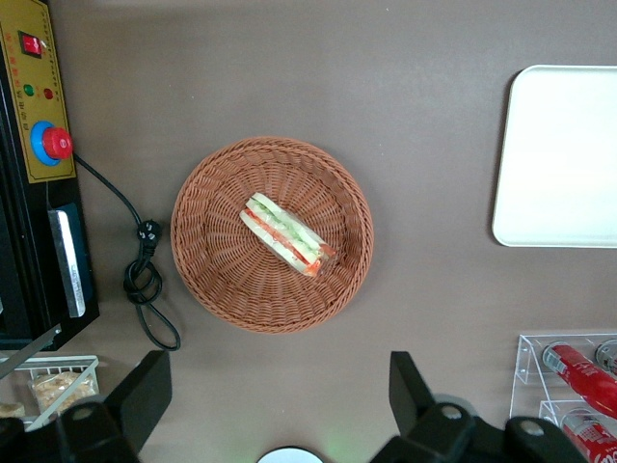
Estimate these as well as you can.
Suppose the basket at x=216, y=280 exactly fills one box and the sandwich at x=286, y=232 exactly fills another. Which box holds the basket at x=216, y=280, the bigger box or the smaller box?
the bigger box
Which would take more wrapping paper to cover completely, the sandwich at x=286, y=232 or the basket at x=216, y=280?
the basket
